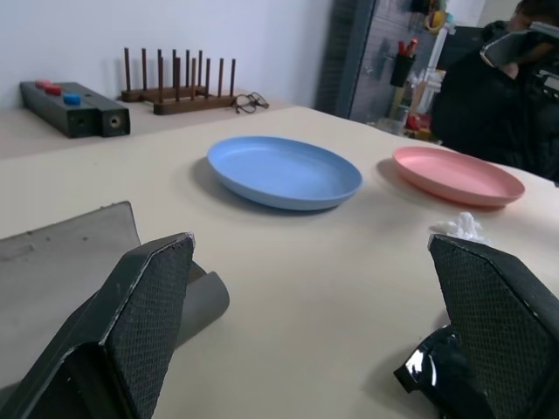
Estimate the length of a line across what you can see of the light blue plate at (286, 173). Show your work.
Actual span ≈ 17.8 cm
Opposite edges: (208, 158), (357, 188)
Apparent span = √((357 - 208)² + (188 - 158)²) = 152 px
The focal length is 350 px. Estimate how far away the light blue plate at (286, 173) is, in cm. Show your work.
Distance from the camera = focal length × actual span / apparent span = 350 × 17.8 / 152 = 41.0 cm
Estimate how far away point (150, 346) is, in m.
0.07
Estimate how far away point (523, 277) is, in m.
0.07
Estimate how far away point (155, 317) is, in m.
0.07
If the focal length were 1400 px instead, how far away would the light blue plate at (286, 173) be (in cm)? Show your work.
Distance from the camera = focal length × actual span / apparent span = 1400 × 17.8 / 152 = 163.9 cm
